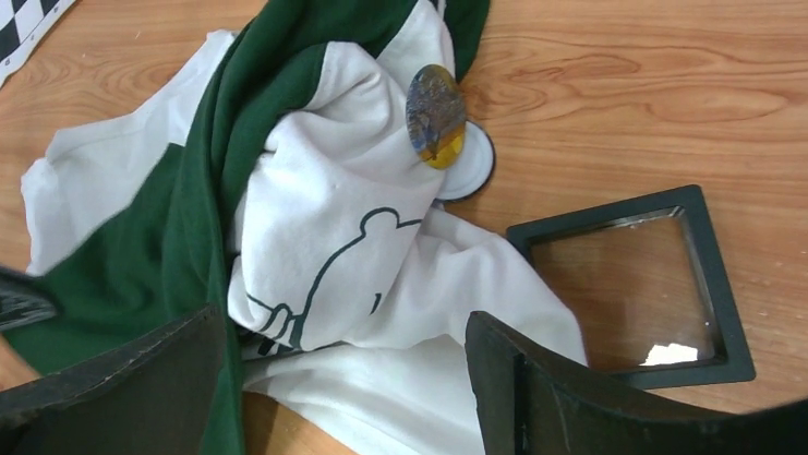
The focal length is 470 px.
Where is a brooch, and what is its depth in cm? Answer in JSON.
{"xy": [435, 115], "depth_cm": 19.5}
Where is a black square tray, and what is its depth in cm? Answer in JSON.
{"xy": [716, 284], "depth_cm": 16.1}
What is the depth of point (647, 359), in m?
0.18
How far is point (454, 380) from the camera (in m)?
0.19
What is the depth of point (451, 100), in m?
0.20
